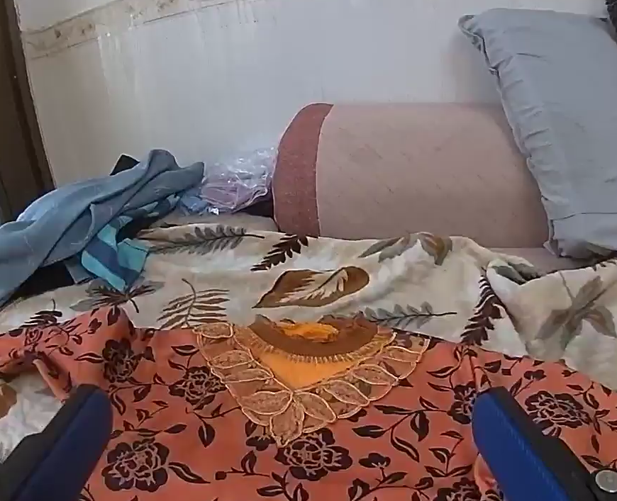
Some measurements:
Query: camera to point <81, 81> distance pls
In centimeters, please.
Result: 115.9
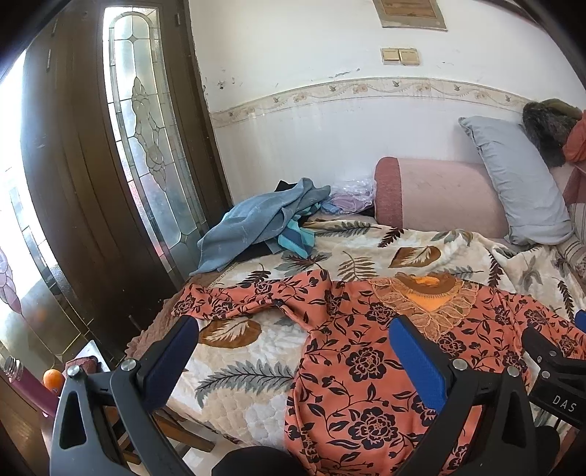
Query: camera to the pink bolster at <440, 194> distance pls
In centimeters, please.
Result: 65.4
